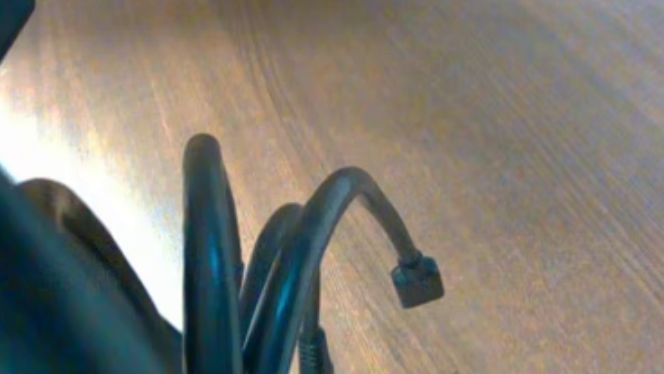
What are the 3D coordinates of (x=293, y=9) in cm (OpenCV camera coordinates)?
(-4.6, -19.9, 66.8)

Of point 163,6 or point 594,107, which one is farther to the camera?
point 163,6

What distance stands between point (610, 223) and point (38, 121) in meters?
0.56

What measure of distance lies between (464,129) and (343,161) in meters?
0.11

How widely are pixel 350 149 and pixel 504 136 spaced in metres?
0.13

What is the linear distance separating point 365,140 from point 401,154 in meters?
0.04

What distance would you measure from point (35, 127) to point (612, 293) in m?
0.57

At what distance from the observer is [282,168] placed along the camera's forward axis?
530 mm

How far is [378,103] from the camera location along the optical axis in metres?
0.56

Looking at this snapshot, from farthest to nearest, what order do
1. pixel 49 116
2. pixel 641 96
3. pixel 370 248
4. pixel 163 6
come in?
pixel 163 6, pixel 49 116, pixel 641 96, pixel 370 248

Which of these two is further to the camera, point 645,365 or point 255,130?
point 255,130

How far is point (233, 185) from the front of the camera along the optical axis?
52.7 cm

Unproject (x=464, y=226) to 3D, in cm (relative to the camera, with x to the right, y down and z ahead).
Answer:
(10.1, 3.1, 47.0)

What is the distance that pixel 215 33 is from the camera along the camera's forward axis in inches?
26.17

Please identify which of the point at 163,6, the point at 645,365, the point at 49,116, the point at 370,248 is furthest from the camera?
the point at 163,6

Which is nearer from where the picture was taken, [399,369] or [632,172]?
[399,369]

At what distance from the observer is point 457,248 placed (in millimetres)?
460

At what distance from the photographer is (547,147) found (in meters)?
0.51

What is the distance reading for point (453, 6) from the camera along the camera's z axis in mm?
630

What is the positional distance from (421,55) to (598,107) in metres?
0.17

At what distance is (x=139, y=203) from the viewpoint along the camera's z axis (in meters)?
0.53

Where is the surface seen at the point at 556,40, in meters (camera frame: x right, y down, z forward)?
(0.206, -0.136, 0.578)

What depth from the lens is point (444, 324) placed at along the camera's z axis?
42.3cm
